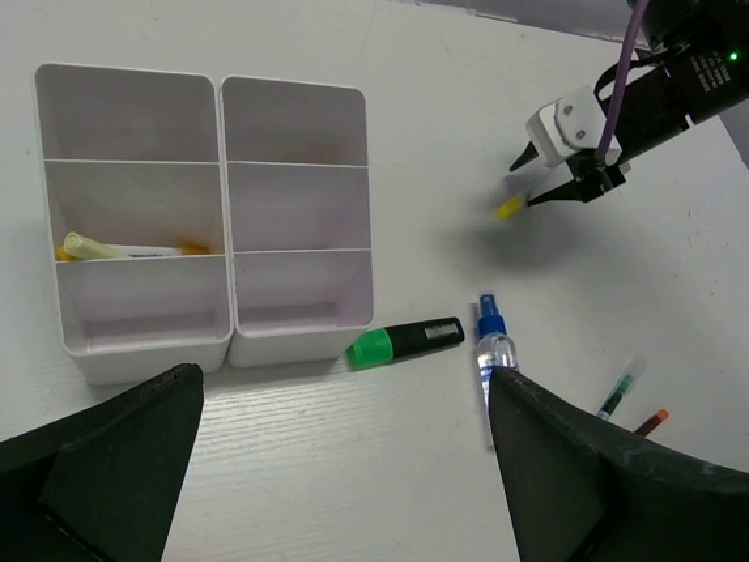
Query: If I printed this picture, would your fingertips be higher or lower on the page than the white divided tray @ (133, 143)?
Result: Lower
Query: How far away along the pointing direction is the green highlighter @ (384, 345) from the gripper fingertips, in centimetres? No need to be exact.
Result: Roughly 16 centimetres
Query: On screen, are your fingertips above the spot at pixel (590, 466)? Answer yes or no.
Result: Yes
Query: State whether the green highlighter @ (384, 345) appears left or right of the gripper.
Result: Right
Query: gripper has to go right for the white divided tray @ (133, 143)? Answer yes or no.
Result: No
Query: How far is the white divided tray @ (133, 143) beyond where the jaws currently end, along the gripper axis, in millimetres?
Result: Roughly 218 millimetres
